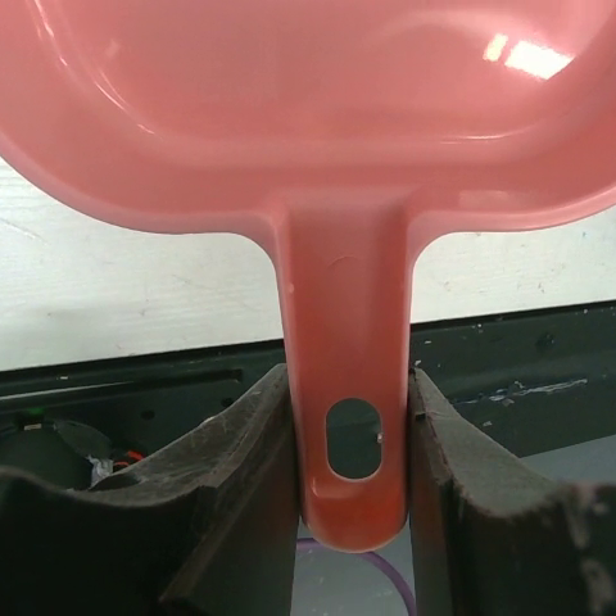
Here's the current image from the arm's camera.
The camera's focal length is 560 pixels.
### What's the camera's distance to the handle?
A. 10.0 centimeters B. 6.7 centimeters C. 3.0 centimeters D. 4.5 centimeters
A

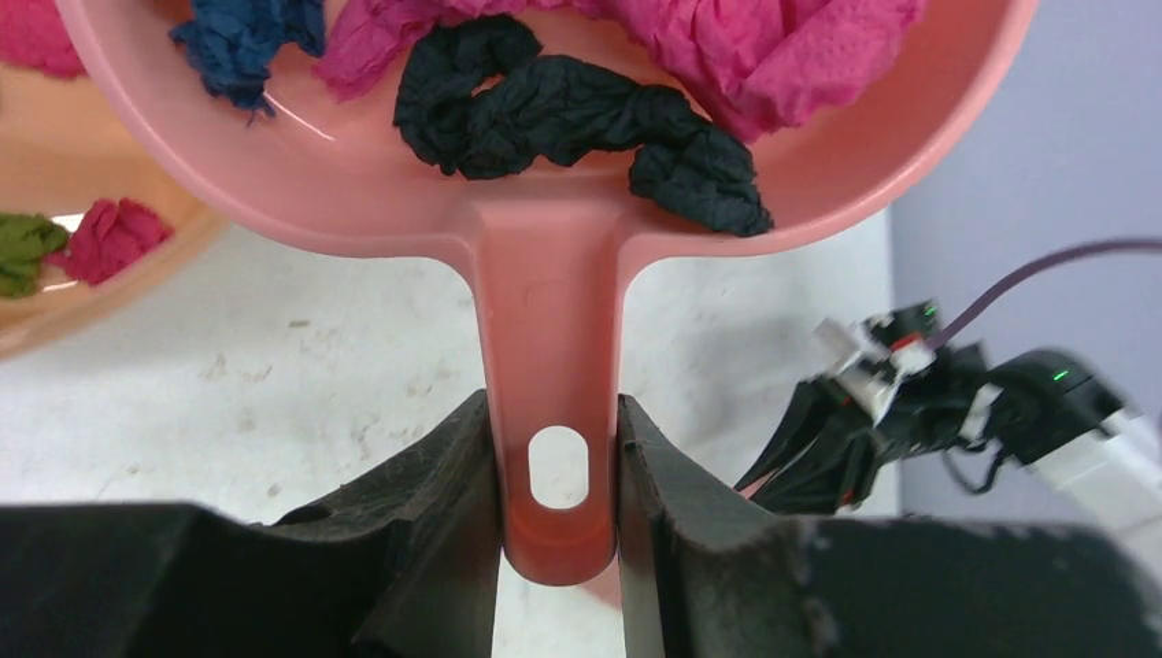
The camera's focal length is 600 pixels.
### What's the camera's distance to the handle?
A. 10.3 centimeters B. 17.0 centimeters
A

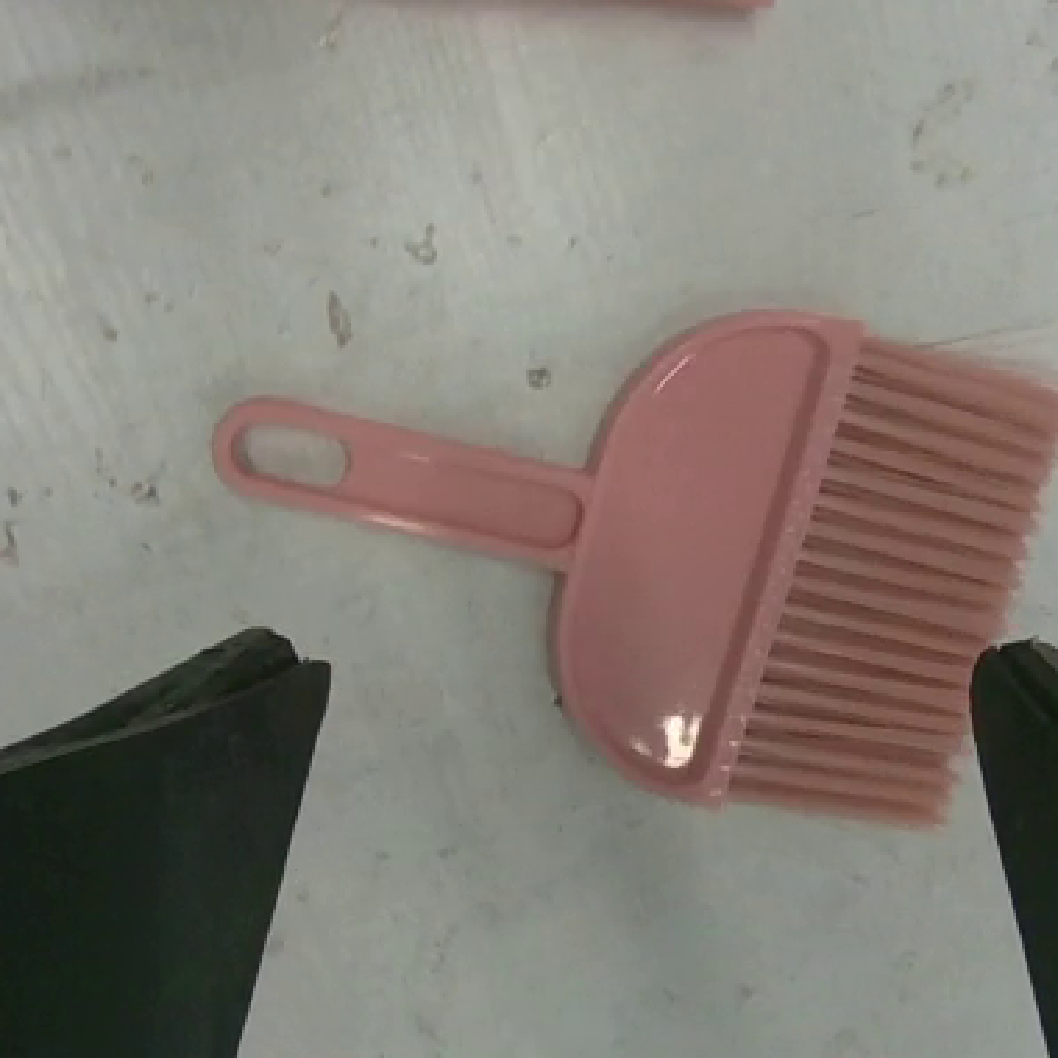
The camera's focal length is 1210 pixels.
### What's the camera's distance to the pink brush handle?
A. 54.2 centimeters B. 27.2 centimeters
B

